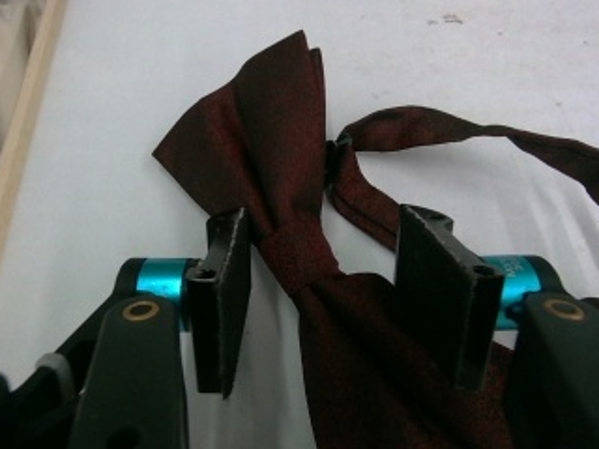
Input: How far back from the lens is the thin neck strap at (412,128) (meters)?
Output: Depth: 0.136 m.
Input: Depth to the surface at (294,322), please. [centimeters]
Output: About 9.8 cm from the camera.
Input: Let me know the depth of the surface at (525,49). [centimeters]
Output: 17.6 cm from the camera.
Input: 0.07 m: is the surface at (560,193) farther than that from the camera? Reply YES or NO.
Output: YES
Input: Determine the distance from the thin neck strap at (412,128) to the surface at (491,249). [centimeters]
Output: Roughly 4.6 cm.
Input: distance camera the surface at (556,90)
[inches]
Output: Roughly 6.5 in.
